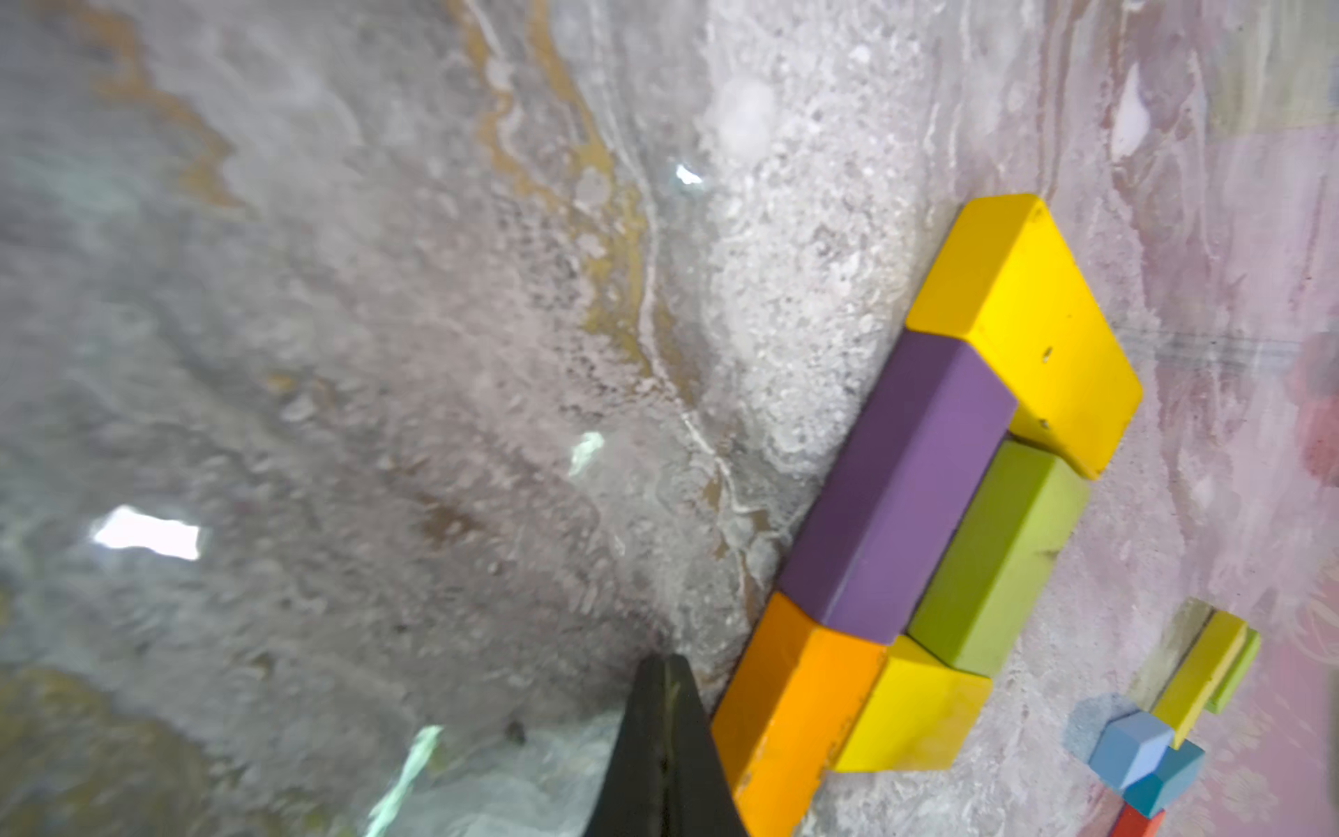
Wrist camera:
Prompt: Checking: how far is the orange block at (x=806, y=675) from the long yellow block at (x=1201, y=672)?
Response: Roughly 40.2 centimeters.

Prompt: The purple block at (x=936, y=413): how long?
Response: Roughly 5.9 centimeters.

